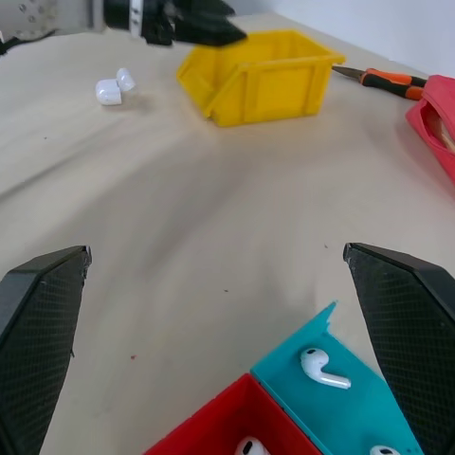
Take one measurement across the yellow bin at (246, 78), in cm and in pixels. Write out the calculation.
True size ~ 19.2 cm
Edges: (183, 87), (332, 67)
Size in pixels = sqrt((332 - 183)**2 + (87 - 67)**2) = 150 px
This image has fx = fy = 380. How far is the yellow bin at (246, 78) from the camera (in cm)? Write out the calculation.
Depth = focal length * true size / size in pixels = 380 * 19.2 / 150 = 48.6 cm
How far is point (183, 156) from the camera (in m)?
0.413
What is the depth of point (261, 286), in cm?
28.1
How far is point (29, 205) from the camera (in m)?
0.348
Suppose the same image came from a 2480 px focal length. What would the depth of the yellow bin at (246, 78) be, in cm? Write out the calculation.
Depth = focal length * true size / size in pixels = 2480 * 19.2 / 150 = 317.4 cm
